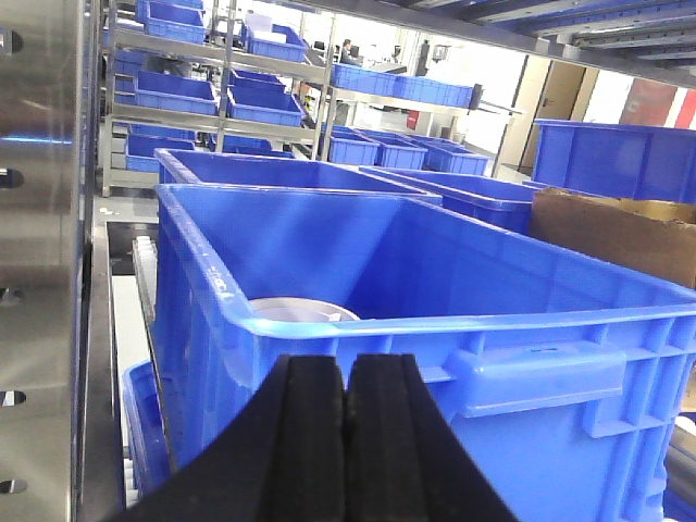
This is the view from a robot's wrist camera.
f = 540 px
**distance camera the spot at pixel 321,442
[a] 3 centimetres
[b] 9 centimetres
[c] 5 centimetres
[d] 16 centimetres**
b

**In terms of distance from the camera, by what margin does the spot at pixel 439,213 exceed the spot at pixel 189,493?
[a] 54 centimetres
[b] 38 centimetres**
a

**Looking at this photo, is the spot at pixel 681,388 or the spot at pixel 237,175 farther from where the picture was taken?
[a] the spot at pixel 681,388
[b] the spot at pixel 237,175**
b

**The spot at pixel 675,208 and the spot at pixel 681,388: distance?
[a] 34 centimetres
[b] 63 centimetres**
b

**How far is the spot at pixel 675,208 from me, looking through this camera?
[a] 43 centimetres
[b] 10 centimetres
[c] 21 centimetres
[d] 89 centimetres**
d

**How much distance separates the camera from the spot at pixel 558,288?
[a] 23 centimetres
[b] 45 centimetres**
b

